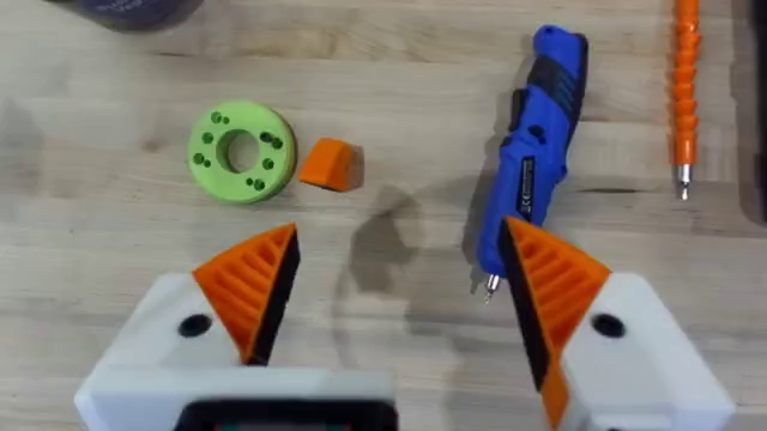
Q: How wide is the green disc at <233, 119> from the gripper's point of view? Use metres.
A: 0.092
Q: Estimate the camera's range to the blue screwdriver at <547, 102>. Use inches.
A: 13.4
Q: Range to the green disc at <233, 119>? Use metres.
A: 0.373
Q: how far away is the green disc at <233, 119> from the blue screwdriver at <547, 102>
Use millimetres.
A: 257
